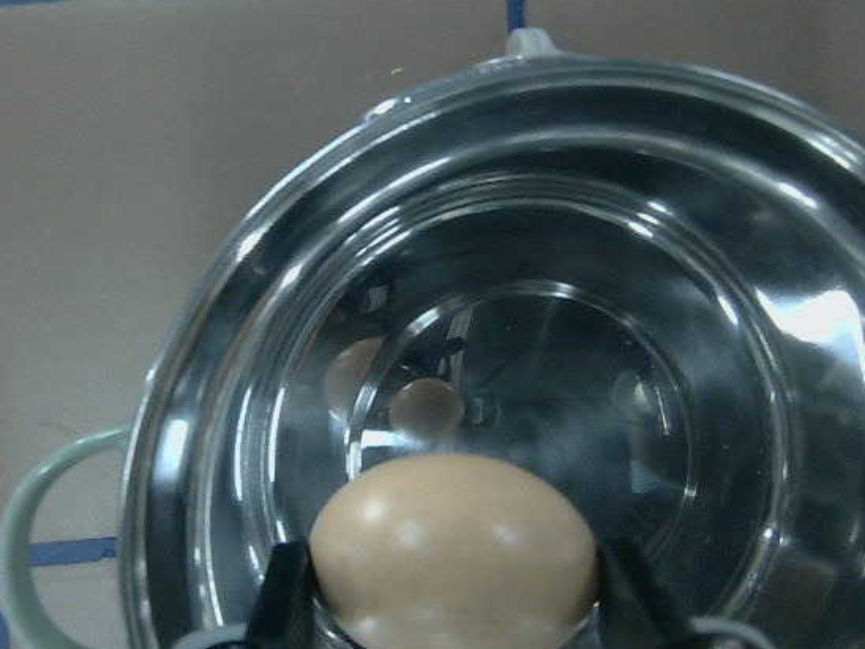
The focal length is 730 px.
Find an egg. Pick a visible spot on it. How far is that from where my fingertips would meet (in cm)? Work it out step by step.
Where the fingertips would meet: at (452, 582), depth ≈ 16.0 cm
Egg: at (452, 558), depth ≈ 13.6 cm
Ahead = object depth - fingertip depth = 13.6 - 16.0 = -2.4 cm
Right of the fingertips ≈ -0.2 cm
Down from the fingertips ≈ -1.3 cm
Straight-line distance = √(ahead² + right² + down²) = √((-2.4)² + (-0.2)² + (-1.3)²) = 2.7 cm
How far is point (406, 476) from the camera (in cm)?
14.8
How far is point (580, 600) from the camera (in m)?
0.140
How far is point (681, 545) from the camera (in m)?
0.269
